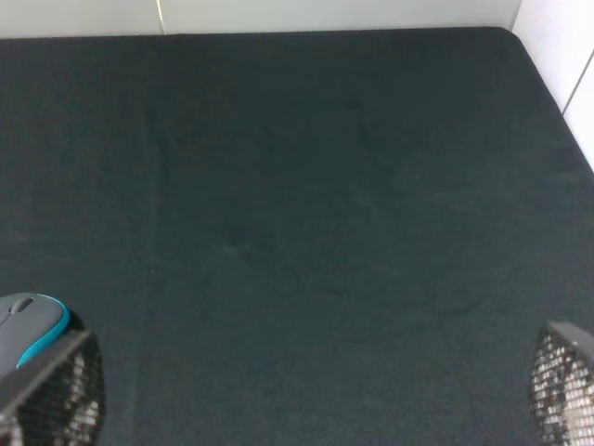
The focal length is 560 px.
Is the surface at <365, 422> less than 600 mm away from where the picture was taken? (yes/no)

yes

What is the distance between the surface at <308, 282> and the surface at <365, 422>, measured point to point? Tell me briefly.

Just about 115 mm.

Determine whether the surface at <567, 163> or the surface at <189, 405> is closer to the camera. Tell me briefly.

The surface at <189, 405> is closer.

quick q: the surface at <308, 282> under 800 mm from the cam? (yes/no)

yes

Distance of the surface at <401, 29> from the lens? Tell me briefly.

681 mm.

